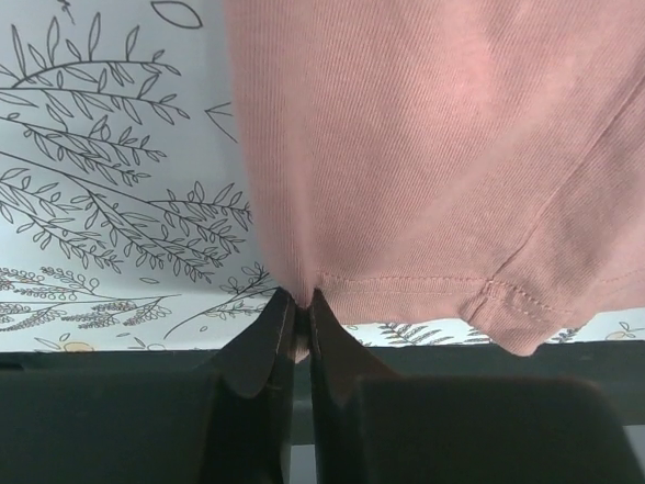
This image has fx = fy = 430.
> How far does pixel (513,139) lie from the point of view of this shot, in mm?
111
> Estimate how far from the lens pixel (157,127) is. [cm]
10
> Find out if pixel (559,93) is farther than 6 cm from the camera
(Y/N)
Y.
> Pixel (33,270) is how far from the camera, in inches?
5
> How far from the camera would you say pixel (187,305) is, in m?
0.15
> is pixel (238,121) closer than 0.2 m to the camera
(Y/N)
Y.
